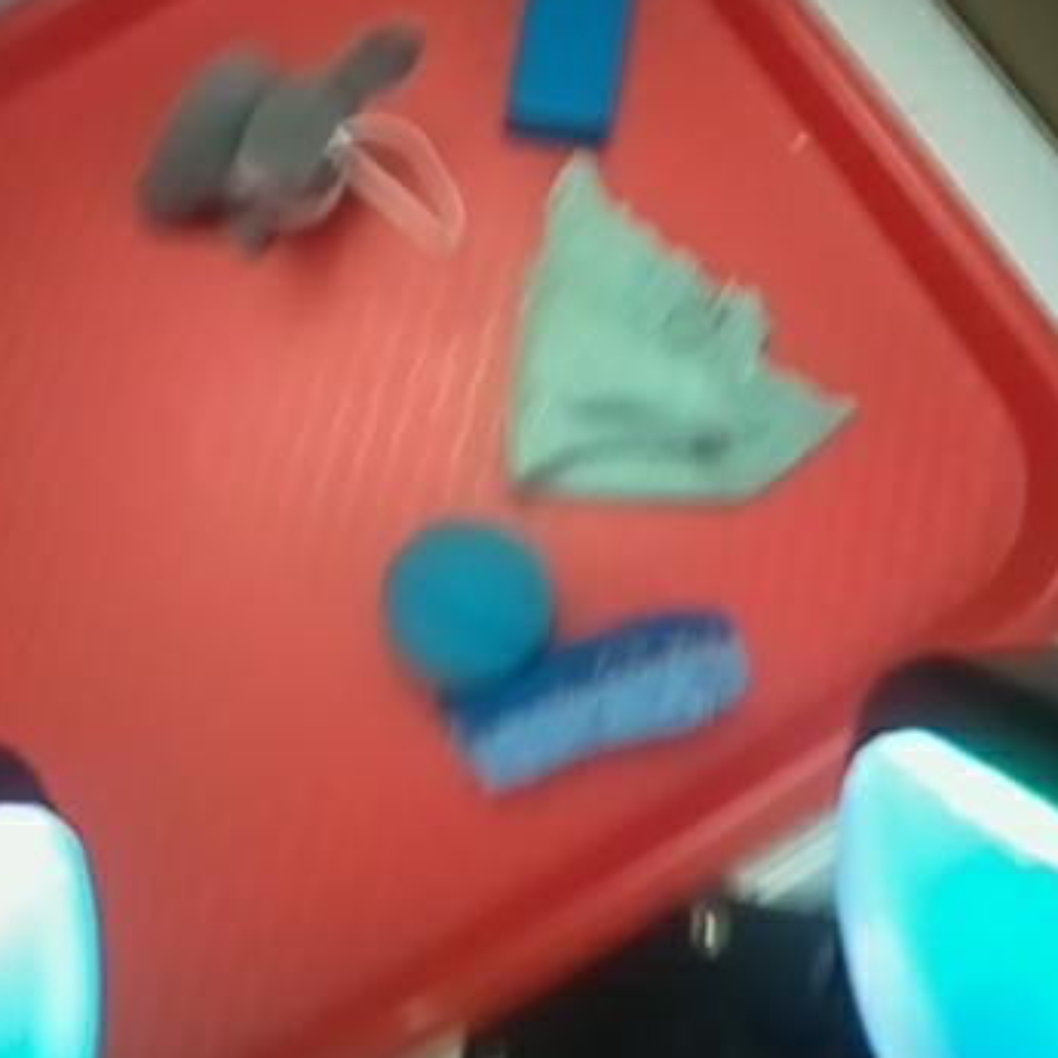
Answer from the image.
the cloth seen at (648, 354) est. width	8.2 centimetres.
